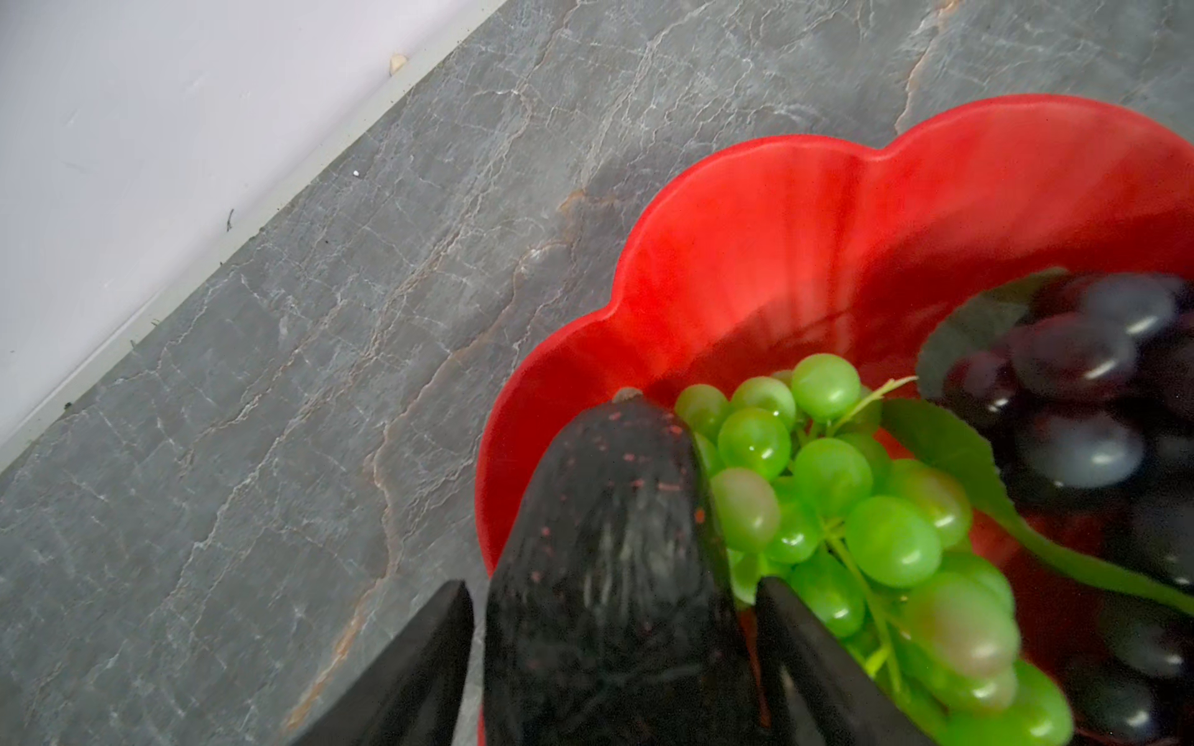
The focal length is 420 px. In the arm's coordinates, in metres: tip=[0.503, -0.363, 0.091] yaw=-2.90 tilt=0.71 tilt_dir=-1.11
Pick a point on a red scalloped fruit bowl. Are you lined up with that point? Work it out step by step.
Red scalloped fruit bowl: at (810, 244)
Going straight down, the gripper lands at: (598, 609)
Offset right in the picture ≈ 0.066 m
Offset up in the picture ≈ 0.096 m
Picture right, in the arm's axes = (cos(yaw), sin(yaw)) = (cos(-2.90), sin(-2.90)) = (-0.971, -0.239)
Picture up, in the arm's axes = (-sin(yaw), cos(yaw)) = (0.239, -0.971)
Move = offset right × picture right + offset up × picture up = 0.066 × (-0.971, -0.239) + 0.096 × (0.239, -0.971) = (-0.041, -0.109) m
Goal = tip + move = (0.503, -0.363) + (-0.041, -0.109) = (0.462, -0.472) m
Distance to move = √((-0.041)² + (-0.109)²) = 0.116 m
Lined up (within 0.02 m)? 0.116 ≥ 0.02, so no
